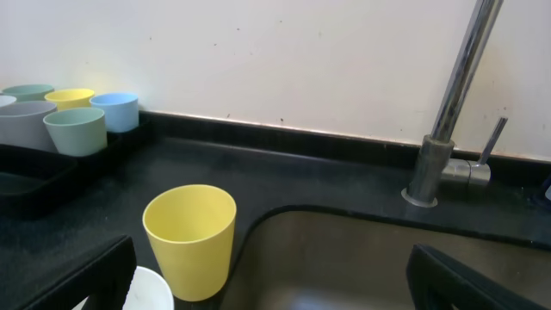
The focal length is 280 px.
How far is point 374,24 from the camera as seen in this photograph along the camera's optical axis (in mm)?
401

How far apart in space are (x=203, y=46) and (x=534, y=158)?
55.0cm

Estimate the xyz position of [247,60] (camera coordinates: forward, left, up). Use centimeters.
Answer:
(46.0, 4.3, 15.9)

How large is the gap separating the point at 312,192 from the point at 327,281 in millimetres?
140

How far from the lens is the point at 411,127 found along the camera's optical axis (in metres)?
0.454

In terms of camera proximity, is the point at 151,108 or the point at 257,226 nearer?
the point at 257,226

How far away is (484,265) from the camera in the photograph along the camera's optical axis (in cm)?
30.4

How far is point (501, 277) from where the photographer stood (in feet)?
0.960

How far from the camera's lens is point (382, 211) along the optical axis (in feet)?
1.190

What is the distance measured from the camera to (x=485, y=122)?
1.406ft

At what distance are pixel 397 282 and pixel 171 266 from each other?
0.710ft

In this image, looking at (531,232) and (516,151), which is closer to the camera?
(531,232)

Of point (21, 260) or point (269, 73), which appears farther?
point (269, 73)

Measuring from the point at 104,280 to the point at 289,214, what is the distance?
0.293 metres

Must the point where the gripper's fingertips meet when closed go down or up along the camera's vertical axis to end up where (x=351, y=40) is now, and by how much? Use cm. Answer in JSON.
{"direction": "up", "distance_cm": 20.4}

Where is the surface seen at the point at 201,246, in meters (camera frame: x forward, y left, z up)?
(0.212, 0.054, -0.067)

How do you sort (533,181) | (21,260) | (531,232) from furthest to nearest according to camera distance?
(533,181)
(531,232)
(21,260)

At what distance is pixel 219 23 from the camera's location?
1.454ft

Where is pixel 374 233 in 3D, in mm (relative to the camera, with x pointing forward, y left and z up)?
(336, -120, -91)

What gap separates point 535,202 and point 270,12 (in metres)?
0.469

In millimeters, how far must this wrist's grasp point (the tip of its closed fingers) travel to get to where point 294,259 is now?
219

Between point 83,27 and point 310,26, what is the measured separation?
397 millimetres

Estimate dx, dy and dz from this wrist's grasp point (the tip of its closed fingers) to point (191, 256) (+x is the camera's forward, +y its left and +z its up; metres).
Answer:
(0.115, 0.063, -0.045)

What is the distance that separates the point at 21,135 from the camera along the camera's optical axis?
1.323 ft

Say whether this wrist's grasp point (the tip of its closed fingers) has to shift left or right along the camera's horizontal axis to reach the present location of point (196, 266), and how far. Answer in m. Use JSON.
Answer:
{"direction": "left", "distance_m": 0.061}

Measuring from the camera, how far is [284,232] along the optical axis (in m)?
0.334

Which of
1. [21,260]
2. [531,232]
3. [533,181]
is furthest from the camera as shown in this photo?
[533,181]
